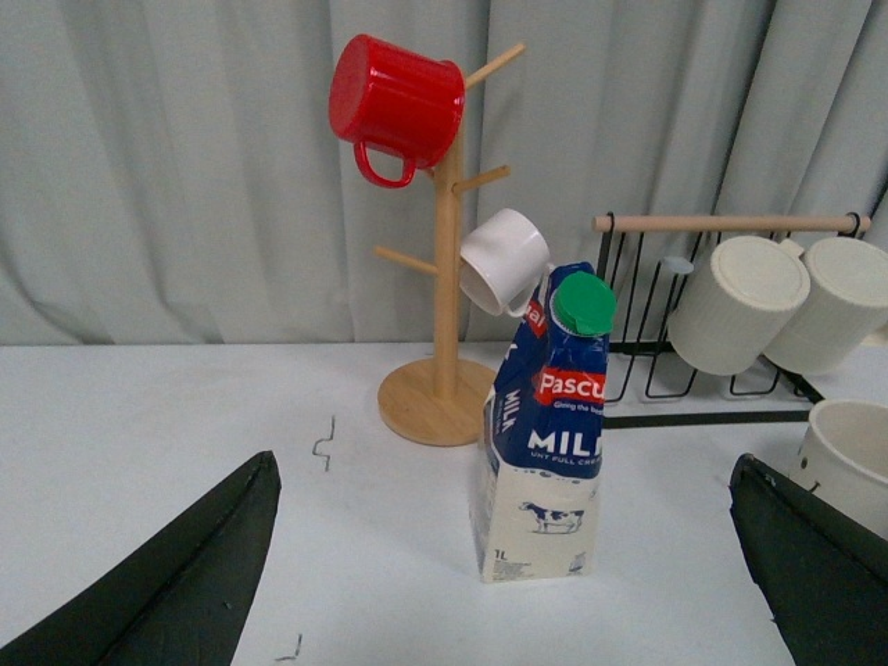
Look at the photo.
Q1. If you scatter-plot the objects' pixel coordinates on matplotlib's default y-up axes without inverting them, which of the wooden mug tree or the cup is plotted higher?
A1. the wooden mug tree

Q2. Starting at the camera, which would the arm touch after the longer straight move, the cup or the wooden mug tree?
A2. the wooden mug tree

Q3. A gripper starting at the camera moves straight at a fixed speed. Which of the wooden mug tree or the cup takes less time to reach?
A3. the cup

